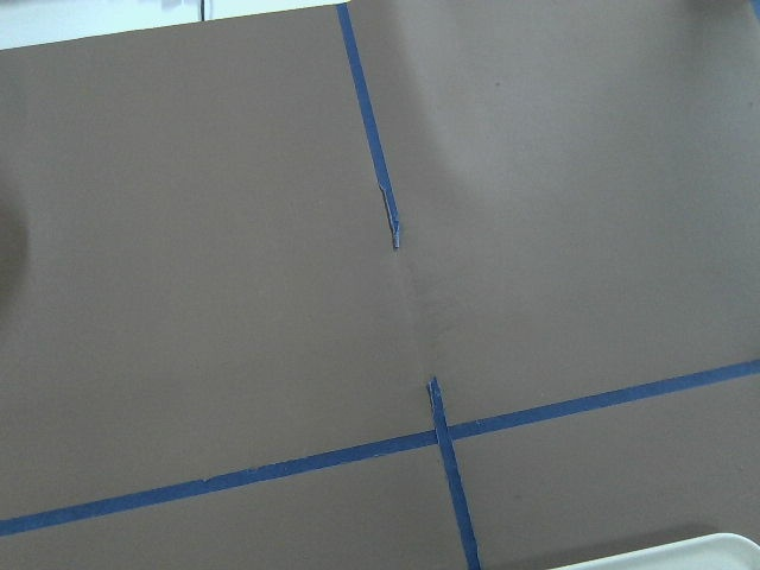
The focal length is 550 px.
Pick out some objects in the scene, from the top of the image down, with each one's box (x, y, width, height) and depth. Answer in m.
1. blue tape strip: [450, 360, 310, 79]; 0.407 m
2. blue tape strip: [428, 378, 53, 192]; 0.382 m
3. blue tape strip: [0, 431, 436, 105]; 0.379 m

